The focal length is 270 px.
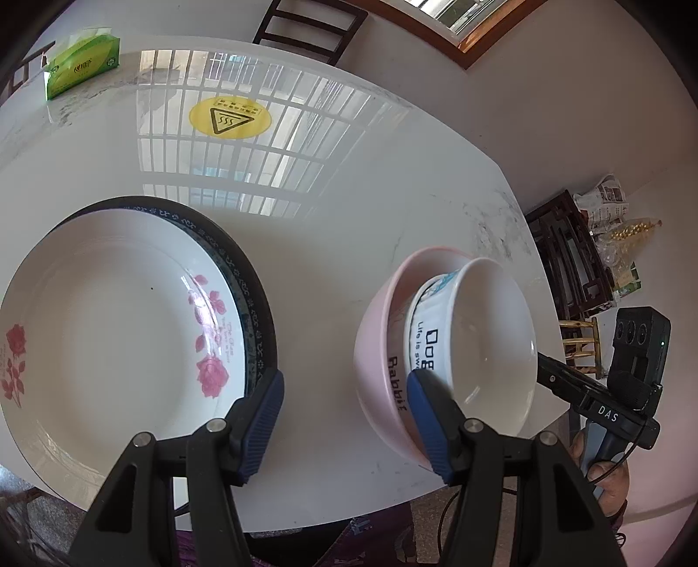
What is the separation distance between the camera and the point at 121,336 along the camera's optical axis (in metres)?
0.119

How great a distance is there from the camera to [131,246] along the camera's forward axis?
0.416ft

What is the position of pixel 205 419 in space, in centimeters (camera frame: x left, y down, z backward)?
(7.7, 6.5, -12.2)

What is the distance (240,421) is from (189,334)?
0.084 meters

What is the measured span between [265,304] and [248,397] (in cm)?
7.8

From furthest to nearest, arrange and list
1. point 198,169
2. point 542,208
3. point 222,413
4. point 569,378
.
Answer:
point 542,208 → point 198,169 → point 569,378 → point 222,413

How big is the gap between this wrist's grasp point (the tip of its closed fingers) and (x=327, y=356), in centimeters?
6.6

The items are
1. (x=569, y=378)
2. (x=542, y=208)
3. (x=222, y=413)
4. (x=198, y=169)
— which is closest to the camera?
(x=222, y=413)

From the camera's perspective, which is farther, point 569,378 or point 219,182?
point 219,182

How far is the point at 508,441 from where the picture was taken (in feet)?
0.223

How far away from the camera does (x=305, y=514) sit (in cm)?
14.3

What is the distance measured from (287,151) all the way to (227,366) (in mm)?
231

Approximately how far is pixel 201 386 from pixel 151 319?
51 millimetres

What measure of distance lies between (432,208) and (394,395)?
295 millimetres

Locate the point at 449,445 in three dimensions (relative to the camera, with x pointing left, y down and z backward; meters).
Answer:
(-0.031, 0.043, -0.067)

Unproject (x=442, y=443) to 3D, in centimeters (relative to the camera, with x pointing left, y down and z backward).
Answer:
(-3.0, 4.4, -7.1)

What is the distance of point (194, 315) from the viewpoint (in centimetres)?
13.9

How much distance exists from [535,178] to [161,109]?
2127 mm

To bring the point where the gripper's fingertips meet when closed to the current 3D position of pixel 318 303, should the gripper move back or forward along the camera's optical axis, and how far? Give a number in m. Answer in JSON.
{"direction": "forward", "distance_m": 0.077}

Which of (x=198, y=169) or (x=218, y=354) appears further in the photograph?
(x=198, y=169)

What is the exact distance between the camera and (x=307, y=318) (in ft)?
0.652

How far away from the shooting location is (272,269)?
198 mm

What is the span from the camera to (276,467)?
0.489ft

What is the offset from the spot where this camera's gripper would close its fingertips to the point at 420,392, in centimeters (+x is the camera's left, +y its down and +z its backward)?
(-2.9, 0.0, 3.6)

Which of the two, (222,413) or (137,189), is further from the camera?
(137,189)

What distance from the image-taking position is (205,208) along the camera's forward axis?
0.186 metres

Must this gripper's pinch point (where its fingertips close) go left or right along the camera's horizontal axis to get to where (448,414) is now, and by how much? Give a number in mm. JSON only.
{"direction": "right", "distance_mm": 35}
